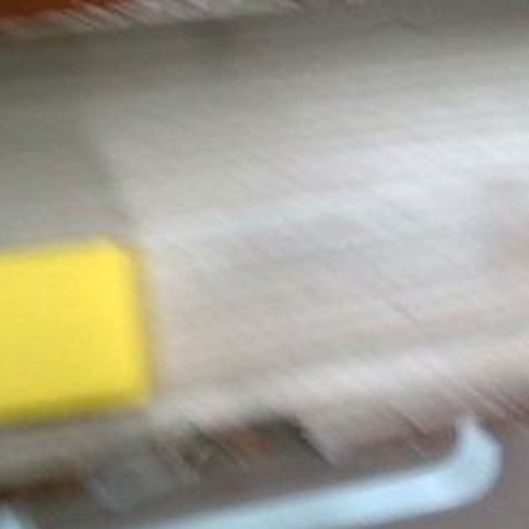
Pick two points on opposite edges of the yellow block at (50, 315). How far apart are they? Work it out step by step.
True span ~ 5.3 cm
Endpoints: (43, 246), (60, 415)
Apparent span = sqrt((60 - 43)**2 + (415 - 246)**2) = 170 px
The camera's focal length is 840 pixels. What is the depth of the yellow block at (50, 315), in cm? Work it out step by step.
Distance from the camera = focal length * true span / apparent span = 840 * 5.3 / 170 = 26.2 cm
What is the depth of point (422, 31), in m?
0.308
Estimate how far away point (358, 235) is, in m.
0.310
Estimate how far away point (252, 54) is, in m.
0.299
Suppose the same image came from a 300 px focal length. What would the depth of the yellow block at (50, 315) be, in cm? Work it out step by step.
Distance from the camera = focal length * true span / apparent span = 300 * 5.3 / 170 = 9.4 cm
